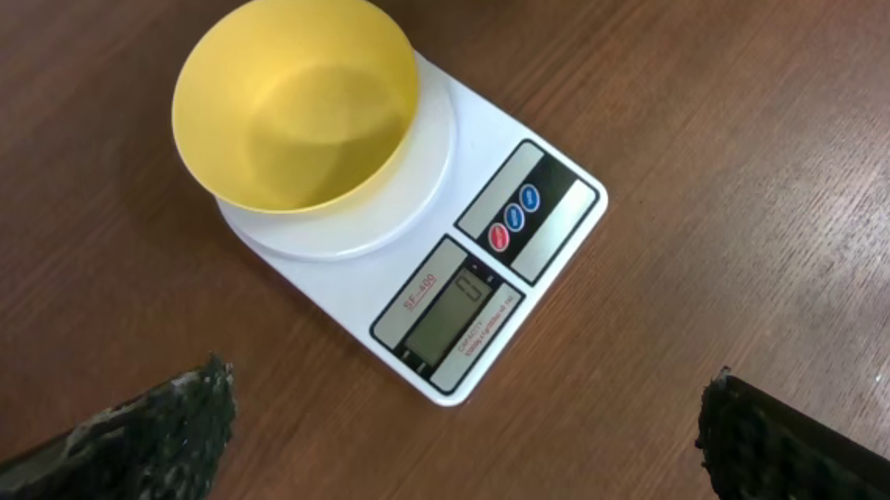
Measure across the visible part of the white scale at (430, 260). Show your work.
True size ≈ 15.2 cm
Opposite edges: (329, 316), (494, 106)
Size in the image = sqrt((494 - 329)^2 + (316 - 106)^2) = 267 px
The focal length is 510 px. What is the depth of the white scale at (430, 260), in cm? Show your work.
Depth = focal length * true size / size in the image = 510 * 15.2 / 267 = 29.0 cm
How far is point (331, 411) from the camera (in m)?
0.28
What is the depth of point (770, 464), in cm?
7.8
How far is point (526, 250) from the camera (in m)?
0.28
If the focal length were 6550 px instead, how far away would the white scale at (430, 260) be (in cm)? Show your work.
Depth = focal length * true size / size in the image = 6550 * 15.2 / 267 = 372.9 cm
